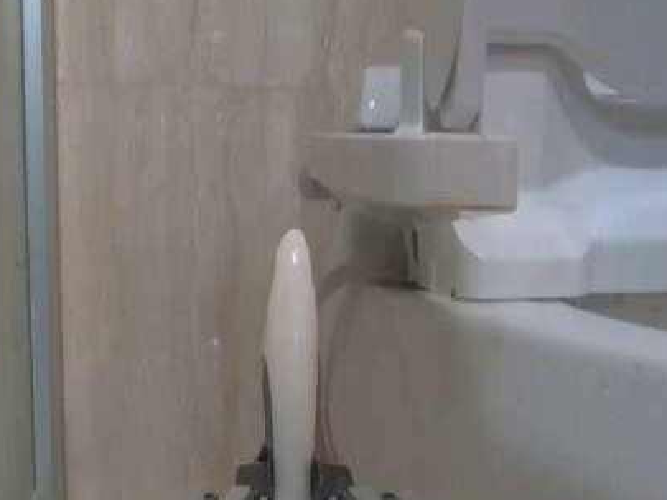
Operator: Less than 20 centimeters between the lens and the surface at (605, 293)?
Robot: No
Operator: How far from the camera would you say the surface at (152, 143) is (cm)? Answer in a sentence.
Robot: The estimated depth of the surface at (152, 143) from the camera is 62.1 centimeters.
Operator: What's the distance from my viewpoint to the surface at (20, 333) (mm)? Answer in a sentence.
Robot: The surface at (20, 333) has a depth from the camera of 539 millimeters.
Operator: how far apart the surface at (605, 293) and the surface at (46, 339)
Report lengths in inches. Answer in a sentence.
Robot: Measured point to point, the surface at (605, 293) and the surface at (46, 339) are 21.5 inches apart.
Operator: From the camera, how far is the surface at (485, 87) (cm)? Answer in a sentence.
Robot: The depth of the surface at (485, 87) is 42.1 centimeters.
